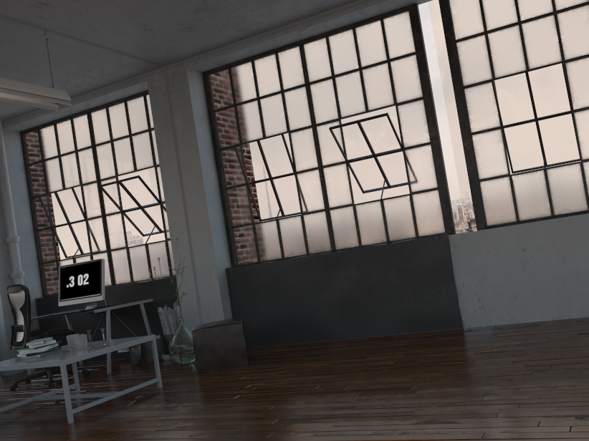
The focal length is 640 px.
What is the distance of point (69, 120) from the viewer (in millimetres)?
8356

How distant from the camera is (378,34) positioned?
21.0 feet

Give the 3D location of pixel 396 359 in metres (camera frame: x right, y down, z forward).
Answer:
(0.80, 1.08, 4.92)

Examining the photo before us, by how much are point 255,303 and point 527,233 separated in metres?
2.94

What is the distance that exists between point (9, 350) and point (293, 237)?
4.01 m

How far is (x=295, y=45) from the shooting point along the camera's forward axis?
268 inches

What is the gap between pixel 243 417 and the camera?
12.6 feet

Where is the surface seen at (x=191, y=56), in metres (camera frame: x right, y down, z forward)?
(-1.13, -1.80, 7.05)

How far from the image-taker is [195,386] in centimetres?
516

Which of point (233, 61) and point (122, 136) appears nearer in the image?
point (233, 61)

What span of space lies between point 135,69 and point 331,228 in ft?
9.35

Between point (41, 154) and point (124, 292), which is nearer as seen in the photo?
point (124, 292)

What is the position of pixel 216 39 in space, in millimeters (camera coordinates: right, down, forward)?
(-802, -1877, 6618)

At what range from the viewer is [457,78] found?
237 inches

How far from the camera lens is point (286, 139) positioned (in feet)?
123

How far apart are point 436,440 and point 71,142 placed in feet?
22.5

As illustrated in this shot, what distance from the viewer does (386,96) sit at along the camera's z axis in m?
6.37

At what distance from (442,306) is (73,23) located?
4.24 m

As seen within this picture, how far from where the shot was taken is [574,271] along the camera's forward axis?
5468 millimetres

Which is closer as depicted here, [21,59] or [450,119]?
[21,59]

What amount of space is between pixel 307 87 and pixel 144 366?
3452mm

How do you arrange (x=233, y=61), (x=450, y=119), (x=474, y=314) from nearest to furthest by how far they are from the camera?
(x=474, y=314) < (x=233, y=61) < (x=450, y=119)

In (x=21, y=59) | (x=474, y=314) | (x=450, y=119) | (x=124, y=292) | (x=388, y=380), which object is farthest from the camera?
(x=450, y=119)
